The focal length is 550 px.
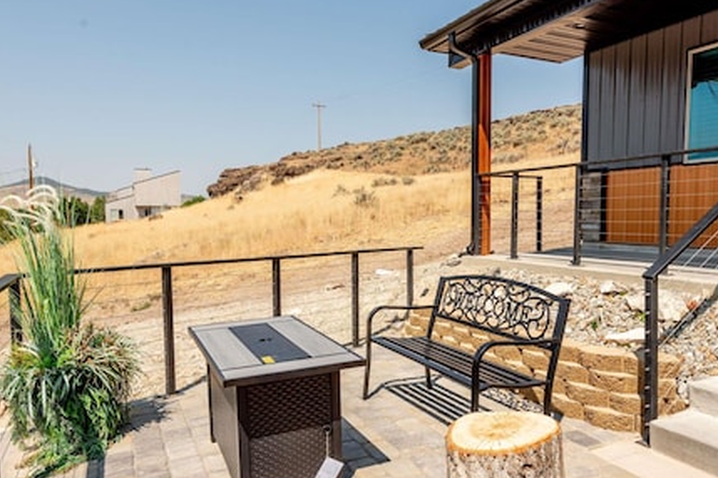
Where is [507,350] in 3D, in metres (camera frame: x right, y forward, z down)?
(1.21, 4.27, 0.90)

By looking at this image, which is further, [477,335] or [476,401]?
[477,335]

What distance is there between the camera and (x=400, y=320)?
21.3 ft

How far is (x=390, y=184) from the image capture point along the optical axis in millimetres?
25748

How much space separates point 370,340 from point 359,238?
39.0 feet

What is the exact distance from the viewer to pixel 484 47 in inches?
259

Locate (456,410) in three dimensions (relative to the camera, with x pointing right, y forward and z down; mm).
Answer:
(690, 3760, 1212)

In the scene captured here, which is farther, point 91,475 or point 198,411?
point 198,411

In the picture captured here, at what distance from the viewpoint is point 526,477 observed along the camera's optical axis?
6.30ft

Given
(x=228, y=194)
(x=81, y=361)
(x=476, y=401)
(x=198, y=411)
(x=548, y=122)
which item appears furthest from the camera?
(x=228, y=194)

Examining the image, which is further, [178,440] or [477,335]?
[477,335]

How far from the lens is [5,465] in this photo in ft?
11.3

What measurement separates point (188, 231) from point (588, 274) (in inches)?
746

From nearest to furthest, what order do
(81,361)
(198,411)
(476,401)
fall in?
(476,401) → (81,361) → (198,411)

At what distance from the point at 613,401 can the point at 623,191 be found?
4.17 meters

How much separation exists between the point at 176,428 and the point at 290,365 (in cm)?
154

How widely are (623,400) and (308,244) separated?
13751 millimetres

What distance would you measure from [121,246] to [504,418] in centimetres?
1940

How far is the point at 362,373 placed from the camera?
15.7 ft

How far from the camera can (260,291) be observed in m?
11.5

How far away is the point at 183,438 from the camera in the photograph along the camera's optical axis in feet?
11.6

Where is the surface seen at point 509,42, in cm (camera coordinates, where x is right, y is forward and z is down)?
(173, 621, -224)

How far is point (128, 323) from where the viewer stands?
367 inches
